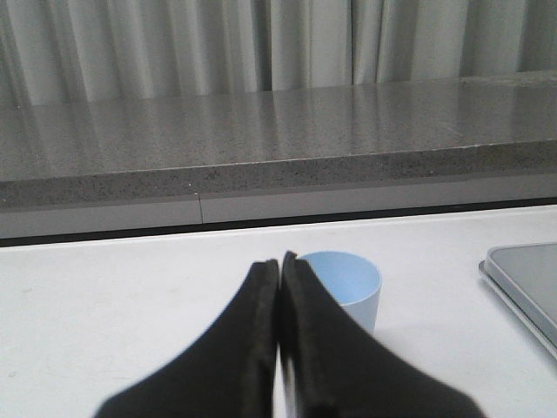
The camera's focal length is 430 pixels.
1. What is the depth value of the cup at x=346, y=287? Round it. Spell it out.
Thirty-six centimetres
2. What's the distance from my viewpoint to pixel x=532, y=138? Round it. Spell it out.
Fifty-seven centimetres
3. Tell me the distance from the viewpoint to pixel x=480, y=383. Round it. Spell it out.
Thirty-three centimetres
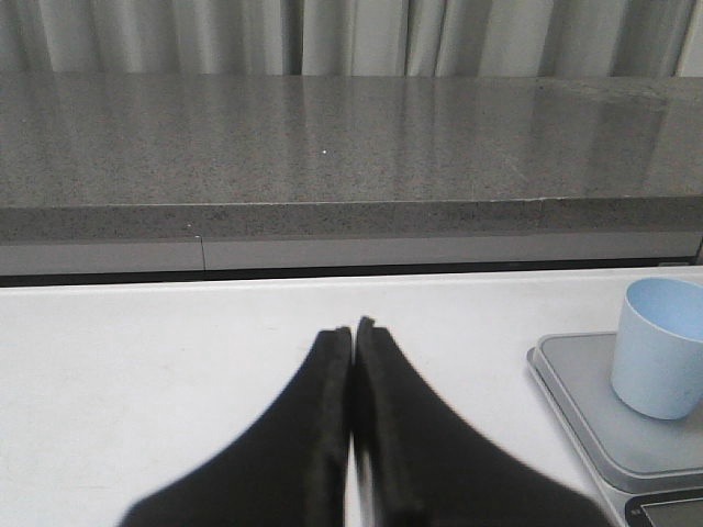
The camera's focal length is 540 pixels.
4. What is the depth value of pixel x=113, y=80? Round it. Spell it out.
One hundred two centimetres
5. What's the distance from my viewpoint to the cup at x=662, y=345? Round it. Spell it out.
Thirty-six centimetres
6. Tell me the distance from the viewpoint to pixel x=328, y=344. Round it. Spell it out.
Eleven centimetres
